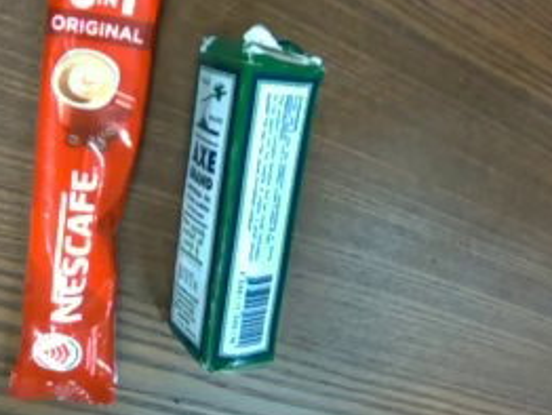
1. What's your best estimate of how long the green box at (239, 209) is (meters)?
Somewhere around 0.101 m.
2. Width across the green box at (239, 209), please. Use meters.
Roughly 0.035 m.
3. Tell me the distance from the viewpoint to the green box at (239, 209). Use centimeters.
Maybe 19.4 cm.
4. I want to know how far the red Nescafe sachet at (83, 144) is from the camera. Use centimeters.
Close to 19.7 cm.
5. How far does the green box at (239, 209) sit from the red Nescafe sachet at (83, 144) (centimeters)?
Roughly 4.8 cm in a straight line.
